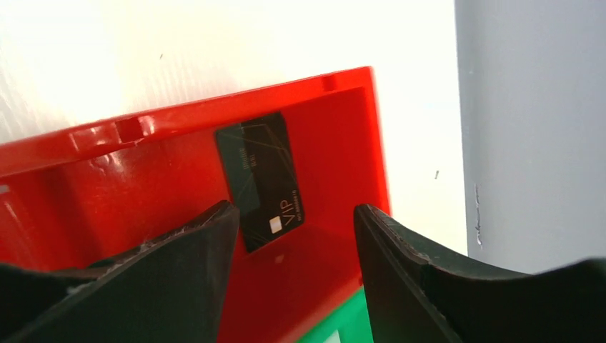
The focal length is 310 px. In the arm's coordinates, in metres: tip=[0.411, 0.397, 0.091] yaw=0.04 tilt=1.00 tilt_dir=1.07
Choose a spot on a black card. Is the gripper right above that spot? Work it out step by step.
Black card: at (253, 143)
Spot straight below the gripper: (229, 192)
Gap right in the picture ≈ 0.017 m
Gap up in the picture ≈ 0.032 m
Picture right, in the arm's axes = (cos(yaw), sin(yaw)) = (cos(0.04), sin(0.04)) = (0.999, 0.040)
Picture up, in the arm's axes = (-sin(yaw), cos(yaw)) = (-0.040, 0.999)
Move = gap right × picture right + gap up × picture up = 0.017 × (0.999, 0.040) + 0.032 × (-0.040, 0.999) = (0.016, 0.033) m
New position = tip + move = (0.411, 0.397) + (0.016, 0.033) = (0.427, 0.430) m
Length of the move = √(0.016² + 0.033²) = 0.037 m
Lined up (within 0.02 m)? 0.037 ≥ 0.02, so no
